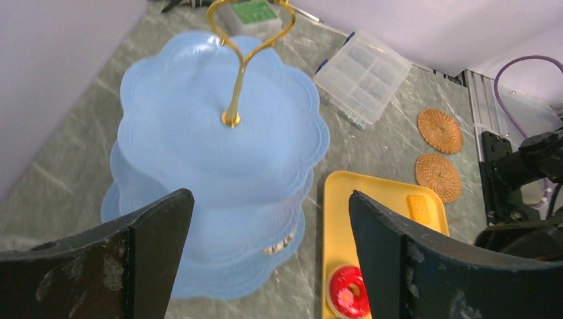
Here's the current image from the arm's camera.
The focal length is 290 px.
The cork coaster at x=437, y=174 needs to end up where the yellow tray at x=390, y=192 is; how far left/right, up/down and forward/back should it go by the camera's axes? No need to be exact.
left by 106 millimeters, down by 28 millimeters, back by 47 millimeters
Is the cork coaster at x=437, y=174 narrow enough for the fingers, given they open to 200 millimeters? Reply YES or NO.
YES
